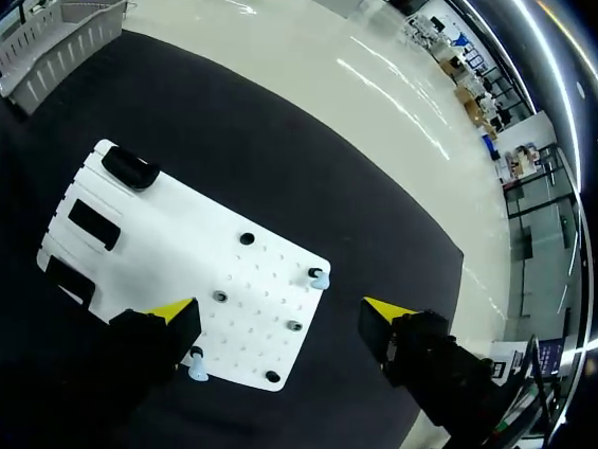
Query: Which is nearer to the camera, would you say: the spot at pixel 167,312 or the spot at pixel 200,129?
Result: The spot at pixel 167,312
Query: Can you tell me which is farther away, the spot at pixel 305,169 or the spot at pixel 426,300?
Result: The spot at pixel 426,300
Query: Does the camera see the spot at pixel 331,392 at a greater distance than the spot at pixel 125,247? Return a boolean.
Result: True
Query: Could you tell me how far apart the spot at pixel 305,169 and the spot at pixel 150,114 really are?
Result: 200 mm
Query: How far does the camera sit from the spot at pixel 150,114?
Result: 192 mm
Query: Find the distance between the spot at pixel 200,129 and the spot at pixel 125,247.
Result: 149 mm
